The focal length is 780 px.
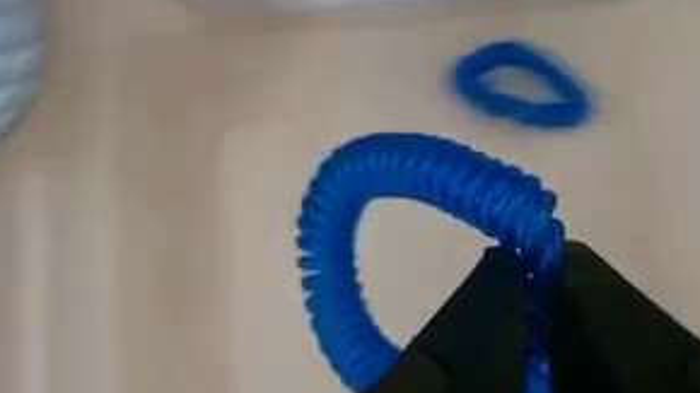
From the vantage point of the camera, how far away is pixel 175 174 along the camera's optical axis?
1.202 feet

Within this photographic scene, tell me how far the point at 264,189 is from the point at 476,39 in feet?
0.382

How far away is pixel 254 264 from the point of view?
35.4cm

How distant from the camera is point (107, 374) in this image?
361 millimetres

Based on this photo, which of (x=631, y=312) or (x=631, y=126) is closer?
(x=631, y=312)

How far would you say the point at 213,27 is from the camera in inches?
14.63

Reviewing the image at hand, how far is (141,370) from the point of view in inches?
14.11

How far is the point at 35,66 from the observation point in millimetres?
376

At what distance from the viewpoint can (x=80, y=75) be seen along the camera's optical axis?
382 millimetres

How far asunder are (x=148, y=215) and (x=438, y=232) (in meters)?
0.130

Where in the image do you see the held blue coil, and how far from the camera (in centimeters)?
(406, 251), 34.1 centimeters

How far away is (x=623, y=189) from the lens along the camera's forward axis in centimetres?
32.6

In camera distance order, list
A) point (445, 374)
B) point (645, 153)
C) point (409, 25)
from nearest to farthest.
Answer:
point (445, 374) → point (645, 153) → point (409, 25)

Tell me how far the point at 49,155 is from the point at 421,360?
34.2cm

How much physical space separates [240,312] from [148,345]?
0.043 metres

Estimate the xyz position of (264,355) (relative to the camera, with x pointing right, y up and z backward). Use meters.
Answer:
(-0.035, -0.068, -0.348)

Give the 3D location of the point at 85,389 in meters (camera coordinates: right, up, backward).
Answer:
(-0.112, -0.083, -0.362)

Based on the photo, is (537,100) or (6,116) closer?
(537,100)
